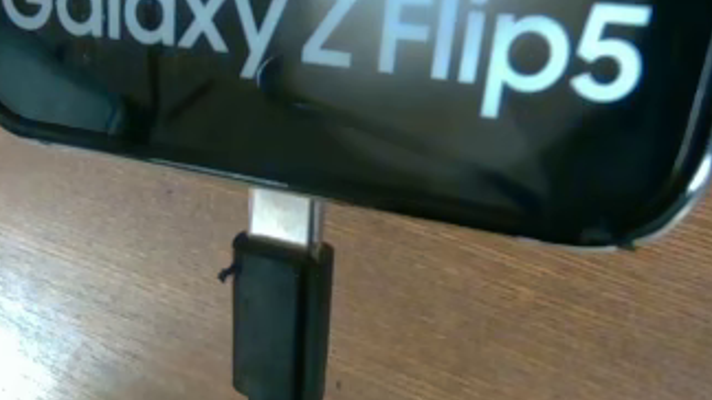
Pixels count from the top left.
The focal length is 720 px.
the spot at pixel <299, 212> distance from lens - 77 mm
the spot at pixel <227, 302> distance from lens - 320 mm
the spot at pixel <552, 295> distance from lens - 286 mm
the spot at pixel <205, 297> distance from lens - 323 mm
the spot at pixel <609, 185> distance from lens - 58 mm
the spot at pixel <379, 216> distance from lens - 306 mm
